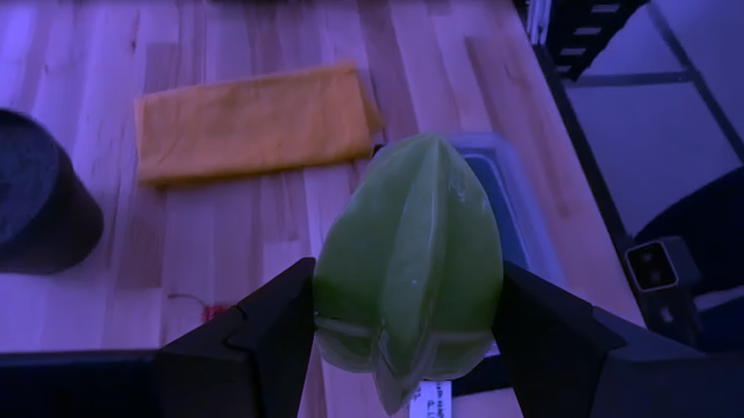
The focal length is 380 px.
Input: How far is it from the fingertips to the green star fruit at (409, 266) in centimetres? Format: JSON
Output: {"value_cm": 2.6}
